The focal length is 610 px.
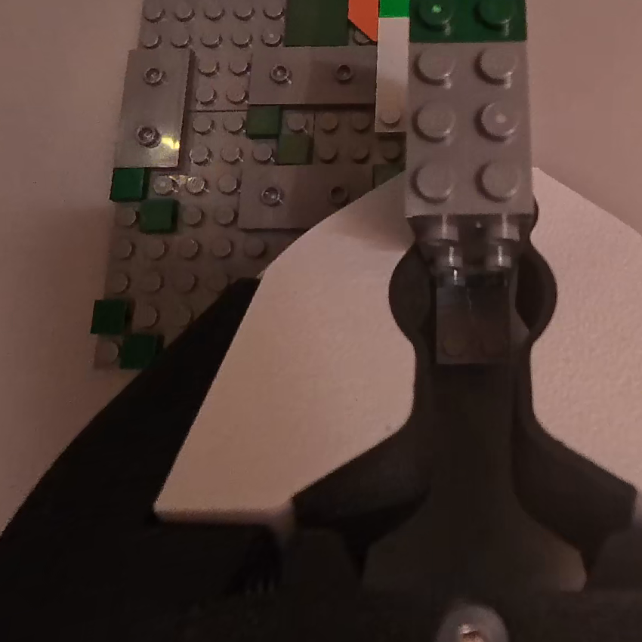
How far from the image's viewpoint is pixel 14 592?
7.0cm

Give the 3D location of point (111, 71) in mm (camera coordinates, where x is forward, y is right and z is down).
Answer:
(179, -56, -71)

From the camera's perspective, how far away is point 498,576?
5.56 inches

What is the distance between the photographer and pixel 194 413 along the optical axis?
3.24 inches

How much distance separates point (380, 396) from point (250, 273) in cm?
8.6

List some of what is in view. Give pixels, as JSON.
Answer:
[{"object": "green band", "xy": [467, 17]}]

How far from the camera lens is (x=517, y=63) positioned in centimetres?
7.2

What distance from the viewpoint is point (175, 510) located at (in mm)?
73

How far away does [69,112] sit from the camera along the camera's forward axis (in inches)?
7.15

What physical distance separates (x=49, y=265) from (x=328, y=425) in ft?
0.413

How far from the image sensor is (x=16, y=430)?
0.178 metres

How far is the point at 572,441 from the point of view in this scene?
0.223 ft

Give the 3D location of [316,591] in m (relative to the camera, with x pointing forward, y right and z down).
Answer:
(0.063, 0.001, 0.024)
